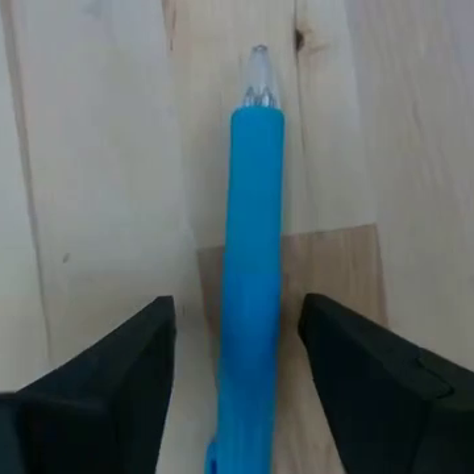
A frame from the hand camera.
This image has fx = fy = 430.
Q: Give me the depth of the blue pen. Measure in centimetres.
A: about 8.8 cm
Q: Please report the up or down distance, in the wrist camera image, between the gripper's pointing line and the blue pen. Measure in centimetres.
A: 2.3 cm up
